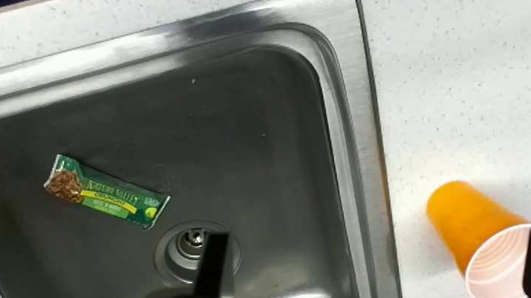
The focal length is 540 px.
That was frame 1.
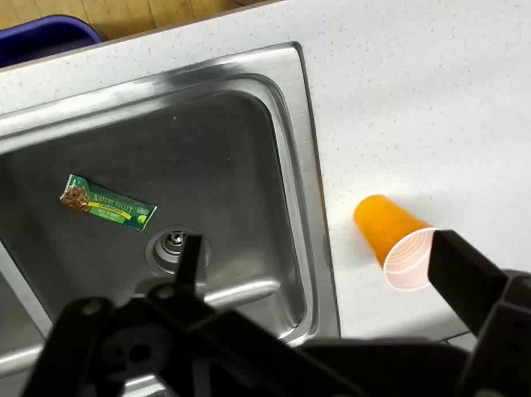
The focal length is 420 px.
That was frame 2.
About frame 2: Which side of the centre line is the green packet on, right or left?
Left.

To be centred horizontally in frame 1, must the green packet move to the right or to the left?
Right.

